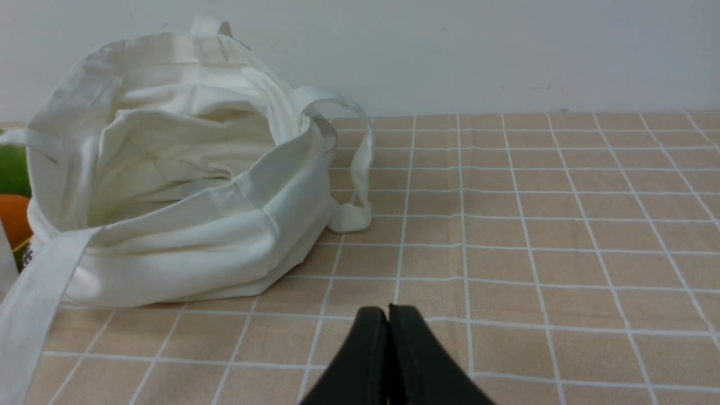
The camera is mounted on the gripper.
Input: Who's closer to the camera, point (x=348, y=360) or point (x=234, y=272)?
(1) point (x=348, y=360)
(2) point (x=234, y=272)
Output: (1)
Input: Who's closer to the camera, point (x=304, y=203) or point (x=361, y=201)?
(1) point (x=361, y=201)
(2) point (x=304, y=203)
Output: (2)
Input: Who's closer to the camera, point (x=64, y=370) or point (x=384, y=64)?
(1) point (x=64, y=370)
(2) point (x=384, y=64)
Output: (1)
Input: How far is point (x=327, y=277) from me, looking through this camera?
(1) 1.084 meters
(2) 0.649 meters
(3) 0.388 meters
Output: (3)
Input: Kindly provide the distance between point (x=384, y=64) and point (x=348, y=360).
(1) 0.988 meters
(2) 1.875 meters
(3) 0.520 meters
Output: (3)
